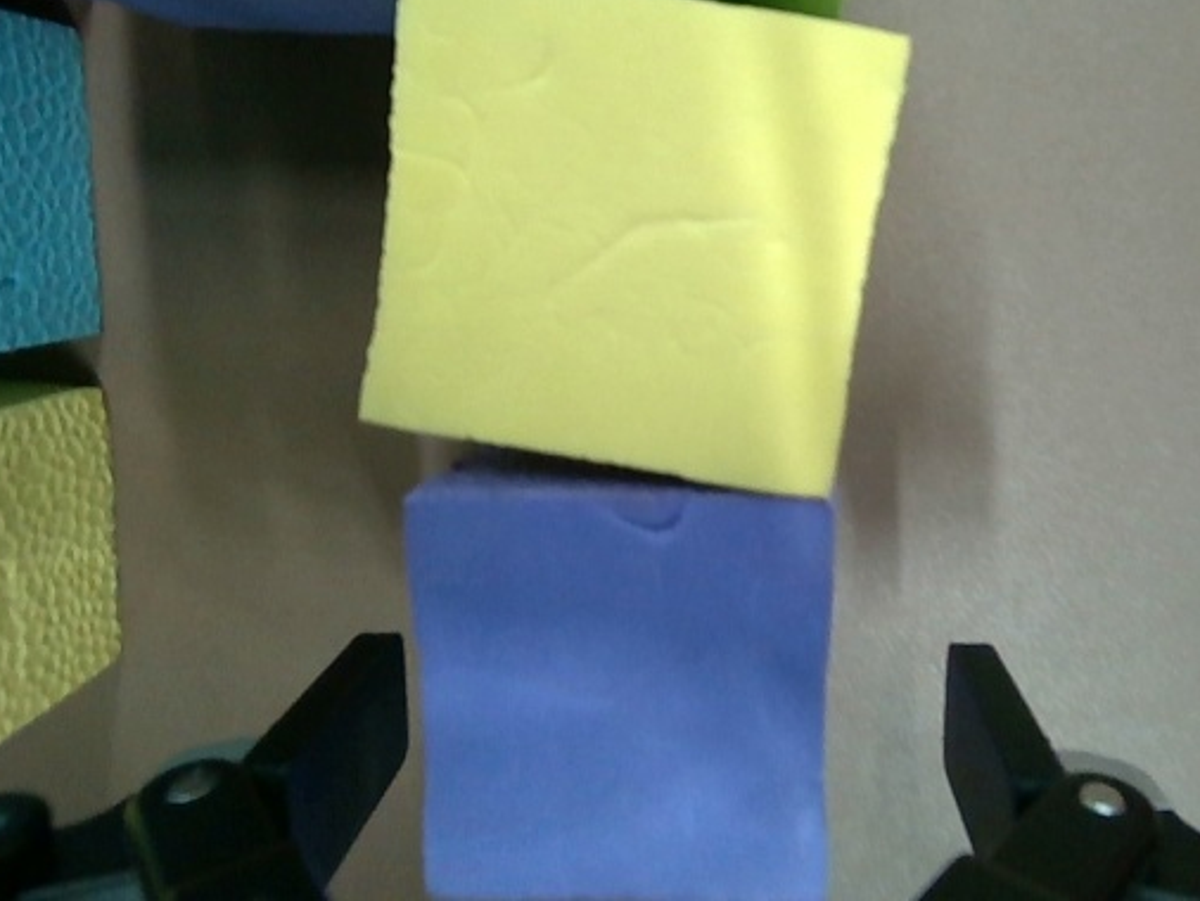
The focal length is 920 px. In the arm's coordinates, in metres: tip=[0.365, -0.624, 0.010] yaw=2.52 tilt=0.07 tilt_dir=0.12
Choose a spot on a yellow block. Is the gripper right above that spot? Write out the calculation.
Yellow block: at (629, 212)
Going straight down, the gripper lands at: (677, 689)
Error right in the image ≈ 0.000 m
Error up in the image ≈ 0.084 m
Image right, in the arm's axes = (cos(yaw), sin(yaw)) = (cos(2.52), sin(2.52)) = (-0.813, 0.582)
Image up, in the arm's axes = (-sin(yaw), cos(yaw)) = (-0.582, -0.813)
Move = error right × image right + error up × image up = 0.000 × (-0.813, 0.582) + 0.084 × (-0.582, -0.813) = (-0.049, -0.068) m
New position = tip + move = (0.365, -0.624) + (-0.049, -0.068) = (0.316, -0.692) m
Length of the move = √((-0.049)² + (-0.068)²) = 0.084 m
Lined up (within 0.02 m)? 0.084 ≥ 0.02, so no
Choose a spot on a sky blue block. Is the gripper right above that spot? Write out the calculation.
Sky blue block: at (624, 634)
Going straight down, the gripper lands at: (677, 689)
Error right in the image ≈ -0.003 m
Error up in the image ≈ 0.028 m
Image right, in the arm's axes = (cos(yaw), sin(yaw)) = (cos(2.52), sin(2.52)) = (-0.813, 0.582)
Image up, in the arm's axes = (-sin(yaw), cos(yaw)) = (-0.582, -0.813)
Move = error right × image right + error up × image up = -0.003 × (-0.813, 0.582) + 0.028 × (-0.582, -0.813) = (-0.014, -0.025) m
New position = tip + move = (0.365, -0.624) + (-0.014, -0.025) = (0.351, -0.649) m
Length of the move = √((-0.014)² + (-0.025)²) = 0.029 m
Lined up (within 0.02 m)? 0.029 ≥ 0.02, so no
